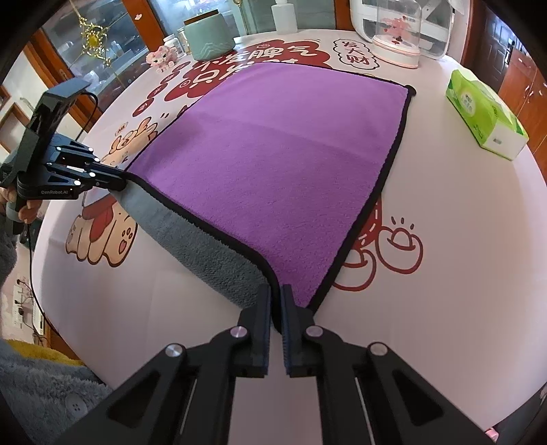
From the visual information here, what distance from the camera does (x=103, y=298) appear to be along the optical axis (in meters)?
0.17

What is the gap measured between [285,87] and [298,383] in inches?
13.11

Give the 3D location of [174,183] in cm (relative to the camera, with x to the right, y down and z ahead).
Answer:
(-10.7, -5.6, 20.2)

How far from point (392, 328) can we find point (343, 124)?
20.0 cm

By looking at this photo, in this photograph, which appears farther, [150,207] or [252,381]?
[150,207]

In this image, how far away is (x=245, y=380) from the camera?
127mm

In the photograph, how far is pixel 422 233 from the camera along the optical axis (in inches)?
5.65

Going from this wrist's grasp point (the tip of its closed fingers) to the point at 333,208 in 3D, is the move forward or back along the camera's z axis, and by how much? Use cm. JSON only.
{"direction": "forward", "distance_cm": 3.2}

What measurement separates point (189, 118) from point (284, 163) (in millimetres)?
175

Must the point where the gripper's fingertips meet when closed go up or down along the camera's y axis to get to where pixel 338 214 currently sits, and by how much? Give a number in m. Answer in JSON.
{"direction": "up", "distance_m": 0.053}

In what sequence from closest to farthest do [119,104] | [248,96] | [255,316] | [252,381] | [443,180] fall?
[255,316]
[252,381]
[443,180]
[248,96]
[119,104]

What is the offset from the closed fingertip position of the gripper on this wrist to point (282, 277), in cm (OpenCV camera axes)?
(0.5, -0.7, 1.9)

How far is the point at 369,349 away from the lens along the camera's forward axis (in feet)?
0.20

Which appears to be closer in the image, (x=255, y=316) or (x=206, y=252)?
(x=255, y=316)

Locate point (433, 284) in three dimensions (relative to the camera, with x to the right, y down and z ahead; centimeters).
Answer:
(12.7, 3.9, 12.7)

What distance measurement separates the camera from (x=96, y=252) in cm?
20.1

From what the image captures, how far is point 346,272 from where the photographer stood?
0.477 ft

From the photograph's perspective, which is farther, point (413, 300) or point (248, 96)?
point (248, 96)

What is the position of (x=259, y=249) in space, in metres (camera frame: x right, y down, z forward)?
(-0.011, 0.010, 0.160)

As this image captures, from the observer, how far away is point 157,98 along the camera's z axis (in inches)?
13.12

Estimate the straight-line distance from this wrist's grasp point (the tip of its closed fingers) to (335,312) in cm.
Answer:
4.6

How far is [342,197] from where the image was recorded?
164 mm

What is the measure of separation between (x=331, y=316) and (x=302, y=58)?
16.61 inches

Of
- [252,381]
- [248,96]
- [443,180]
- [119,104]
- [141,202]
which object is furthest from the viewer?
[119,104]

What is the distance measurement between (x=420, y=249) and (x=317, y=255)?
88 mm

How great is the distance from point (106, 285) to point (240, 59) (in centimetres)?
48.5

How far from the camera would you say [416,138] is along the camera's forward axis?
0.18 metres
